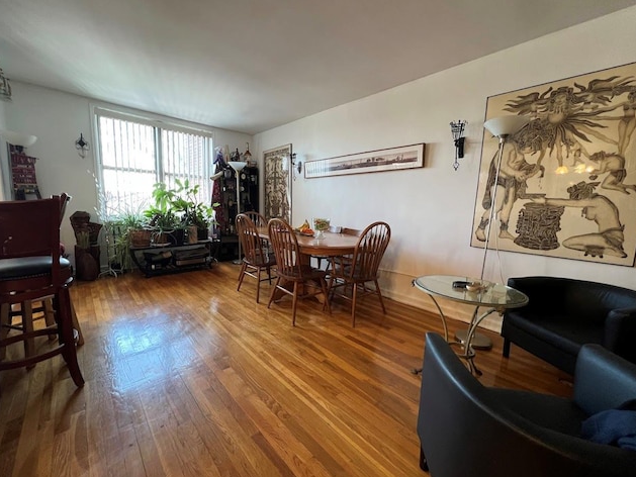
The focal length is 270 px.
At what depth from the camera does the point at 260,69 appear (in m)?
2.89

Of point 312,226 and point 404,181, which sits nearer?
point 404,181

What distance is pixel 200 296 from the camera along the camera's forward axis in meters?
3.25

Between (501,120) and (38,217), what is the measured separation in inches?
123

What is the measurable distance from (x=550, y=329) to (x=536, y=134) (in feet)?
5.44

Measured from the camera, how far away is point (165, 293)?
3.35 metres

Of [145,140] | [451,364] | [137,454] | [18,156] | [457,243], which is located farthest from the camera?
[145,140]

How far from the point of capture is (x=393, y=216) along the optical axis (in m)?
3.35

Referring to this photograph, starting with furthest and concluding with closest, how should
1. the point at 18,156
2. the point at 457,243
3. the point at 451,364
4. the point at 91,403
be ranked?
the point at 18,156
the point at 457,243
the point at 91,403
the point at 451,364

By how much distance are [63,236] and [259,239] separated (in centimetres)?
310

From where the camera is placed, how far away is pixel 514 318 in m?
1.91

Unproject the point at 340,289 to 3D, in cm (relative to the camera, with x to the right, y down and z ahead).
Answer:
(31, 70, 362)

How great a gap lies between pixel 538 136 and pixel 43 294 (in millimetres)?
3759

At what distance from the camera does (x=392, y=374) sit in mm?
1820

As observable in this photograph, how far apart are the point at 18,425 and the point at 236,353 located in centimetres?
113

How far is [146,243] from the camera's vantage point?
4008 mm

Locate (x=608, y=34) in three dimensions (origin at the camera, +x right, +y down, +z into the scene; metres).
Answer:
(2.14, -1.50, 1.95)

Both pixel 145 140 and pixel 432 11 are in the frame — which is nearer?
pixel 432 11

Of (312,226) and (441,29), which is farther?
(312,226)

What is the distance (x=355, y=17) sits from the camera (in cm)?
206

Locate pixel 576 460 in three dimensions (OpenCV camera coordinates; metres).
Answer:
(0.58, 0.50, 0.58)

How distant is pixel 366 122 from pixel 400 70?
0.81 meters

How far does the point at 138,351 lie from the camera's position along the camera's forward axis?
80.7 inches
